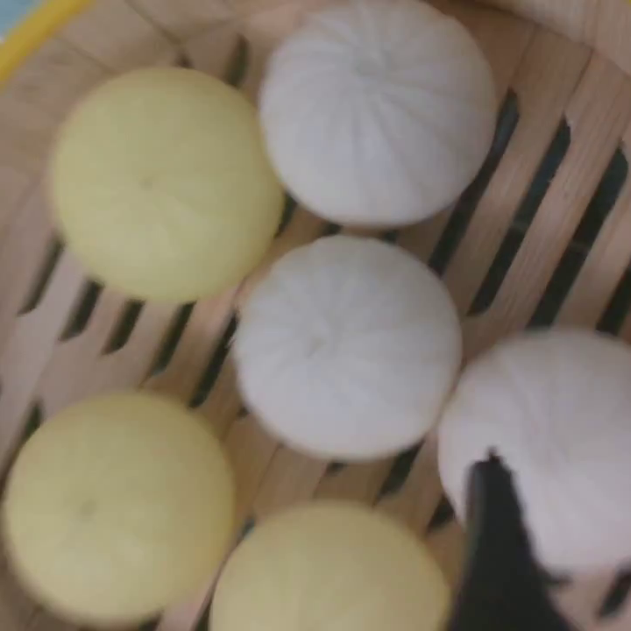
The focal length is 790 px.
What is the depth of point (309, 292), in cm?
18.8
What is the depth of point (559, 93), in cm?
20.1
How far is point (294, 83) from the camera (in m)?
0.18
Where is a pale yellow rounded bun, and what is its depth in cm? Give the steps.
Pixel: (331, 570)
Opposite edges: (225, 566), (437, 566)
Size in the image = 437 − 225 = 212 px
Actual size ≈ 5.2 cm
Depth = focal length × actual size ÷ size in the image = 790 × 5.2 ÷ 212 = 19.4 cm
